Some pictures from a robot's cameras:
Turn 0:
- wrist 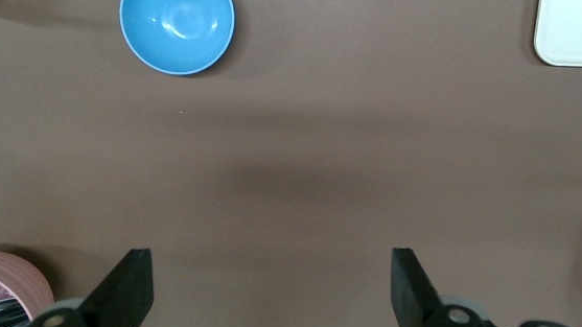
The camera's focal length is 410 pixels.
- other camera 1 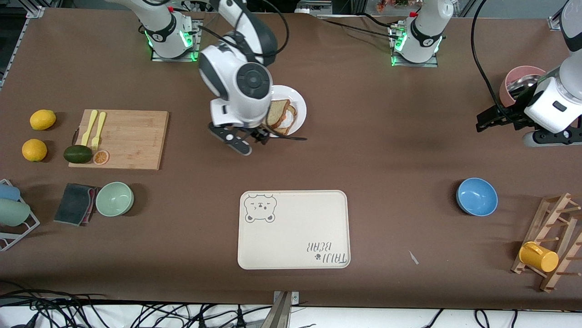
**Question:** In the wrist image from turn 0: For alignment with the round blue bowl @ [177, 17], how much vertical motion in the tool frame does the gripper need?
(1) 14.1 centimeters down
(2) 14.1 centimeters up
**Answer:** (2)

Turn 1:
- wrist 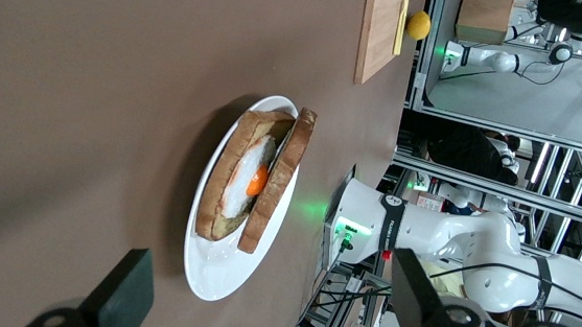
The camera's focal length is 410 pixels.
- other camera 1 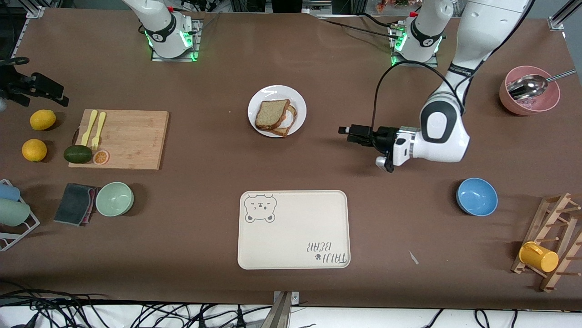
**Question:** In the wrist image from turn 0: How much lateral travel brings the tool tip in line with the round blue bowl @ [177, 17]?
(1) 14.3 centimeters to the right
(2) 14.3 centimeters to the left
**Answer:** (2)

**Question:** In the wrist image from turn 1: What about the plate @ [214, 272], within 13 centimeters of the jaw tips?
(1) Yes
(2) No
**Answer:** (2)

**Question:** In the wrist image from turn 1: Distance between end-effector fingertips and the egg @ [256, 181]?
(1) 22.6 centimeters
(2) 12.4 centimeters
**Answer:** (1)

